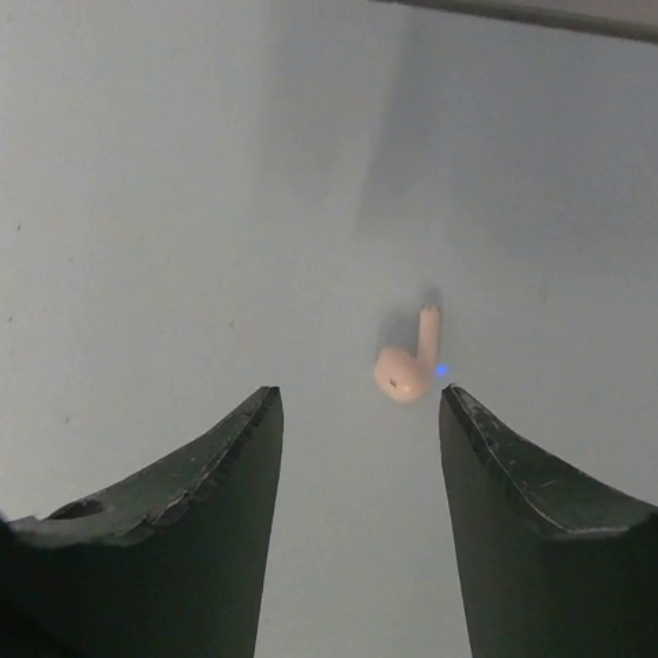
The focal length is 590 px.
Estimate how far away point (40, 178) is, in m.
0.216
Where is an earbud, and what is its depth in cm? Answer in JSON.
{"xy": [403, 370], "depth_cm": 19.6}
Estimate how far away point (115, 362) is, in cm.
21.0
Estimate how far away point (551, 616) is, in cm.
6.1
